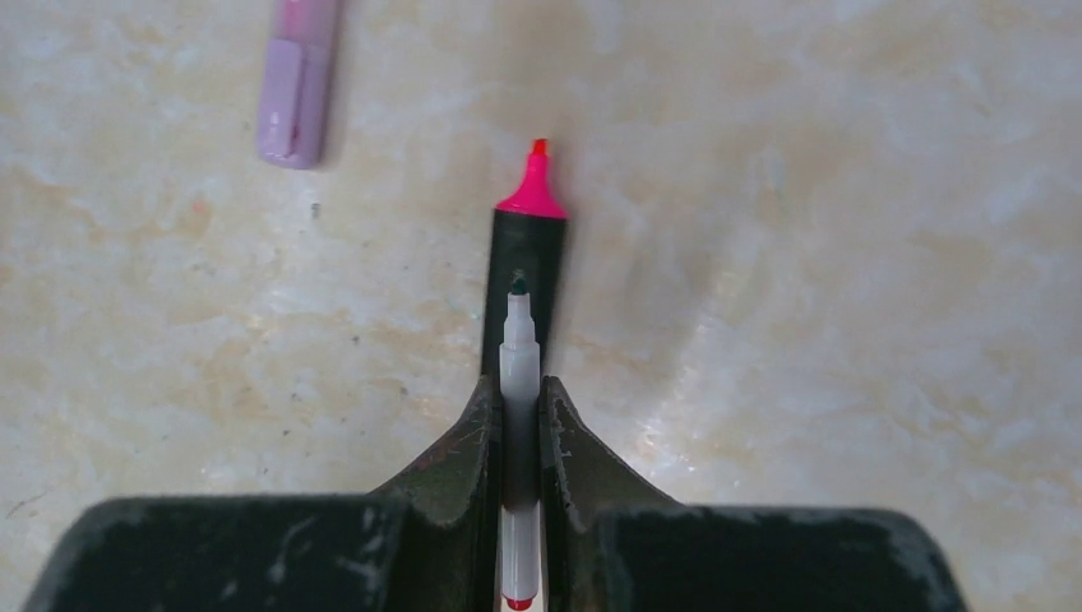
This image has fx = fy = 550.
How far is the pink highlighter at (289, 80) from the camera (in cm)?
18.9
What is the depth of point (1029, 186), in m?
0.183
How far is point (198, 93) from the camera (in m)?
0.227
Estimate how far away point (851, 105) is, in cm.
18.8
